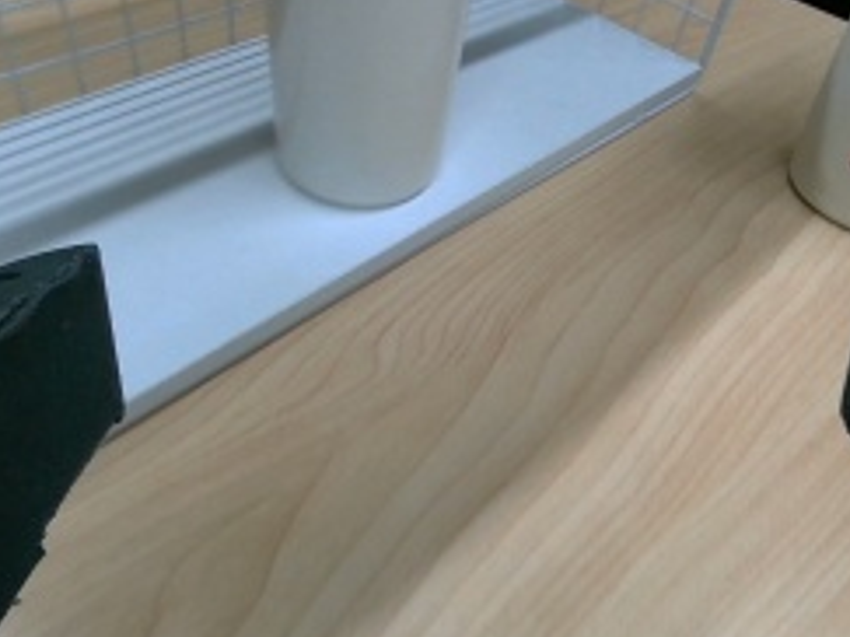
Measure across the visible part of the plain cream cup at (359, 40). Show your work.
Physical size ≈ 6.3 cm
Edge pixels: (271, 40), (463, 40)
Apparent size = 463 - 271 = 192 px
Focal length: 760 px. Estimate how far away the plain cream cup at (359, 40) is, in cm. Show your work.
Depth = focal length * physical size / apparent size = 760 * 6.3 / 192 = 24.9 cm
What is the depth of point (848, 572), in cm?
21.9
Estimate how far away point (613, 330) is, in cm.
27.7
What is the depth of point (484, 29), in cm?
39.9
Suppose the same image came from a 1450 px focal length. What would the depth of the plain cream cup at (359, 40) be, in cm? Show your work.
Depth = focal length * physical size / apparent size = 1450 * 6.3 / 192 = 47.6 cm
